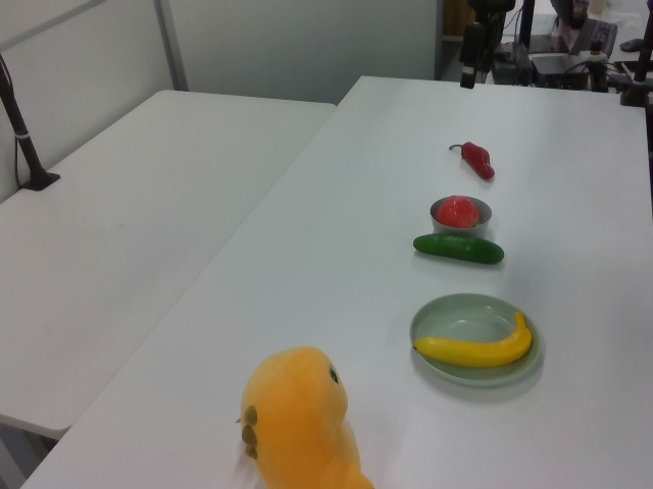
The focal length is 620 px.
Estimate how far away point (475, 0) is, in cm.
93.4
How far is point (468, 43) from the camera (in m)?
0.934
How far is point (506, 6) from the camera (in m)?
0.930
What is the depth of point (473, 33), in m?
0.925
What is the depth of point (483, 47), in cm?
95.8
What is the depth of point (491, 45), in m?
1.033
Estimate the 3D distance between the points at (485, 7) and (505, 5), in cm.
3.0
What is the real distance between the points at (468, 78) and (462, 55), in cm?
4.4
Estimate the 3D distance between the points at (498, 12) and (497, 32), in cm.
6.0
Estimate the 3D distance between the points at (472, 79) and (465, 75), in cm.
1.4
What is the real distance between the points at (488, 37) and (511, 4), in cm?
5.6
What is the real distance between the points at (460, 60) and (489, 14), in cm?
7.8
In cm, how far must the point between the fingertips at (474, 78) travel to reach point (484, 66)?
4.4
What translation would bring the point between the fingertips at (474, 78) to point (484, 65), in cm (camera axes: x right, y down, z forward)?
2.2, -2.9, 2.6
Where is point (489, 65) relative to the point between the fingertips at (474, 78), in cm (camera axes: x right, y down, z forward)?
2.9, -2.8, 2.2
